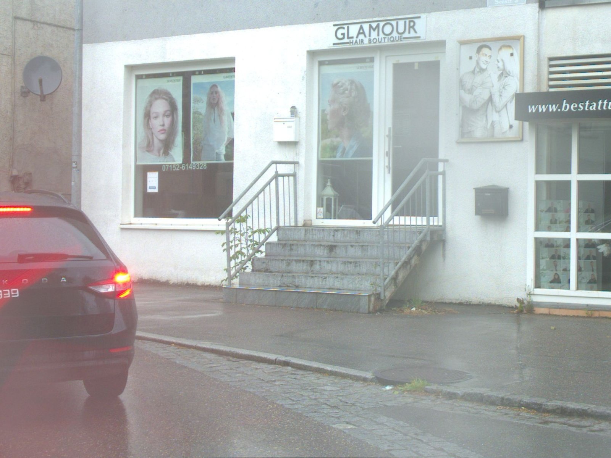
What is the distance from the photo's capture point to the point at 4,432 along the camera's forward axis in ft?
26.5

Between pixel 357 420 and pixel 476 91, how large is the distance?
26.7ft

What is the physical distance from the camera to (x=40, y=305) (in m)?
8.17

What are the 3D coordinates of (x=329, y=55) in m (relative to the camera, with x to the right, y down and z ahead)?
(0.33, -2.33, 17.69)

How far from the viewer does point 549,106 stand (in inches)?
588

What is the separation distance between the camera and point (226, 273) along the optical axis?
18.6 m

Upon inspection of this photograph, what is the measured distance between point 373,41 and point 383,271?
328 centimetres

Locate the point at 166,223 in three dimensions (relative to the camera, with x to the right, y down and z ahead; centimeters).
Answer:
(-207, -8, 1947)

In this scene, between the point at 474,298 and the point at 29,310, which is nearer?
the point at 29,310

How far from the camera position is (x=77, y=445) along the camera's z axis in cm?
815

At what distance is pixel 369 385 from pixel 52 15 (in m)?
14.5

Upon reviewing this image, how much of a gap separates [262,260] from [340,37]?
10.3 feet

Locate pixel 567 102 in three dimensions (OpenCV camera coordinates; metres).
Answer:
(3.03, -1.45, 15.13)

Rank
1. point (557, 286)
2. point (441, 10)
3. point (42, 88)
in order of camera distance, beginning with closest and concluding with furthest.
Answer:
point (557, 286) → point (441, 10) → point (42, 88)

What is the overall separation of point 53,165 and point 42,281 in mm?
15236

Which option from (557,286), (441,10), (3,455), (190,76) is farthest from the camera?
(190,76)

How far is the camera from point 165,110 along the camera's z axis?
19.6 meters

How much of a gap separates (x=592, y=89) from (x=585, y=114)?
0.87 m

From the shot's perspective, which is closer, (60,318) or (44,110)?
(60,318)

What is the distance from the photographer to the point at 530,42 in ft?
52.0

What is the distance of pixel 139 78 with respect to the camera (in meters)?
19.7

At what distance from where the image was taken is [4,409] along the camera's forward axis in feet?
26.7

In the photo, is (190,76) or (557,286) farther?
(190,76)
